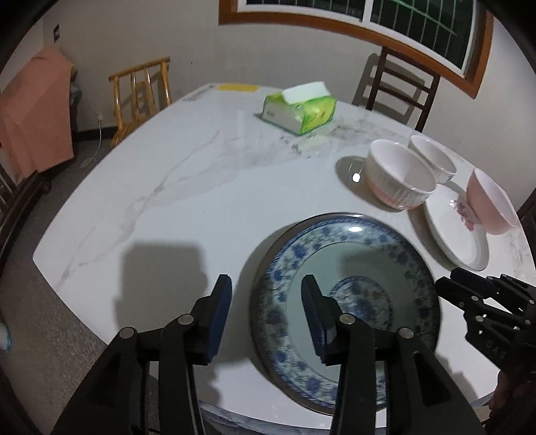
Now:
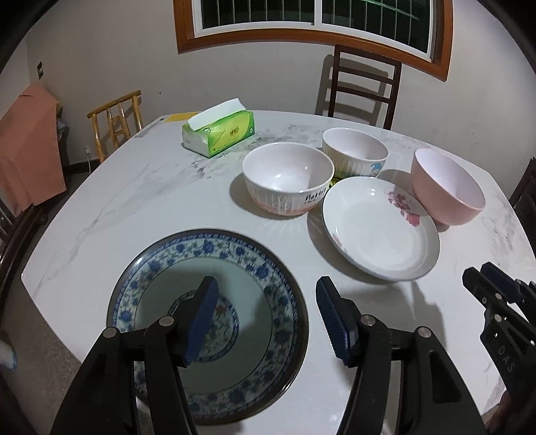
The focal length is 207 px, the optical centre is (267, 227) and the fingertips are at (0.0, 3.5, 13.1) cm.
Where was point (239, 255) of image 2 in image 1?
[382, 242]
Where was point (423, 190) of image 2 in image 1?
[479, 204]
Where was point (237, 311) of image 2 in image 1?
[389, 295]
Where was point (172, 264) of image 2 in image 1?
[319, 249]
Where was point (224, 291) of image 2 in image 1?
[375, 277]
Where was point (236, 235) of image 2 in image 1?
[380, 223]
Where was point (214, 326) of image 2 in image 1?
[374, 311]
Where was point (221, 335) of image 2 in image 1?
[381, 319]
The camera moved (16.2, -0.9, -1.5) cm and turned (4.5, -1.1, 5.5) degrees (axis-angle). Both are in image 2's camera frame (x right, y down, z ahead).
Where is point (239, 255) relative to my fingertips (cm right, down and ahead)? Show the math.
Match in image 1: (382, 242)
Lens distortion: too large to triangulate
Depth by eye ≈ 21.3 cm
Right of the camera = (x − centre x) × depth / focal length = (239 − 267) × 21.3 / 207 = -2.9 cm
Down from the camera = (y − centre y) × depth / focal length = (255 − 227) × 21.3 / 207 = 2.9 cm
From the fingertips = (right, down, depth) − fingertips = (-2.9, 2.9, 21.3) − (0.0, 3.5, 13.1) = (-2.9, -0.6, 8.2) cm
Is that point where the fingertips would close? no
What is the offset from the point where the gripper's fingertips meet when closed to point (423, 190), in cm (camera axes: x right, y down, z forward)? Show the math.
Match in image 1: (479, 204)
Lens distortion: too large to triangulate
Depth by eye ≈ 22.8 cm
Right of the camera ≈ 22.3 cm
Down from the camera ≈ -5.3 cm
From the fingertips = (right, down, depth) − fingertips = (22.3, -5.3, 22.8) − (0.0, 3.5, 13.1) = (22.3, -8.8, 9.7) cm
Is that point where the fingertips would close? no
